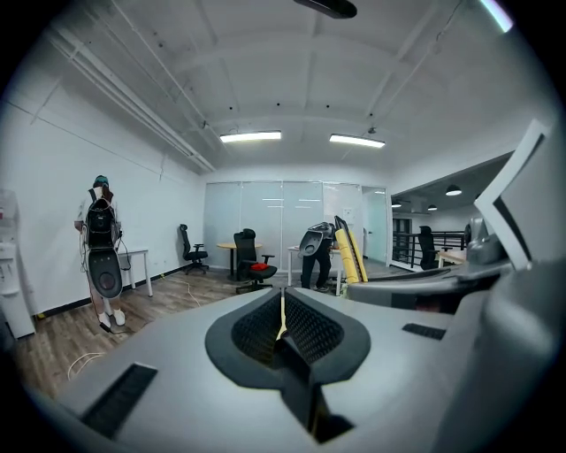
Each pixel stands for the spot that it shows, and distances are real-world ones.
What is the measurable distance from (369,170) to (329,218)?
79.81 inches

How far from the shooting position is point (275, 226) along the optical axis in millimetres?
3360

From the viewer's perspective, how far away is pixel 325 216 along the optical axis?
3380mm

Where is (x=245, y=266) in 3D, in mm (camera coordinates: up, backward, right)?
(-617, -1870, -533)

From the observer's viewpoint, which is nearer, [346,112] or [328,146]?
[346,112]

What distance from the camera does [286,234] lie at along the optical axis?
3346 mm

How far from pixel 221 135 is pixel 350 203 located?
11.370 feet

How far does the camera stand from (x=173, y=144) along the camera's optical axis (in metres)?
1.909

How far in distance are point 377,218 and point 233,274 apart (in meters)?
4.430

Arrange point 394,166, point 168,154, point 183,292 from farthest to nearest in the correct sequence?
point 394,166 > point 168,154 > point 183,292

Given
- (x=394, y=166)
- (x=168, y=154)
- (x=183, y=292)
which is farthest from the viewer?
(x=394, y=166)

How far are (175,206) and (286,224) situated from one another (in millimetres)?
2715

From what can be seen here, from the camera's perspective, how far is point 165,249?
2313 millimetres

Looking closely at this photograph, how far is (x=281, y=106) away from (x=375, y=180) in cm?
325.2

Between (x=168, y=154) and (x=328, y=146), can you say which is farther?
(x=328, y=146)

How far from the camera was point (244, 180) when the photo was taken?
3439mm

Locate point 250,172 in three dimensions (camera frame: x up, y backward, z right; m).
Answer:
(1.439, -3.464, -0.851)

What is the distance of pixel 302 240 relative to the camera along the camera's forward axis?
2.015m

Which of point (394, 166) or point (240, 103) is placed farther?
point (394, 166)

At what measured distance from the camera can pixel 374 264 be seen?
358.7cm

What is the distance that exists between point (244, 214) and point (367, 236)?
4075 mm

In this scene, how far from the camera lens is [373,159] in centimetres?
344.1

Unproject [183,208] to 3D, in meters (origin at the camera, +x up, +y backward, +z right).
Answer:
(0.402, -2.850, -2.419)
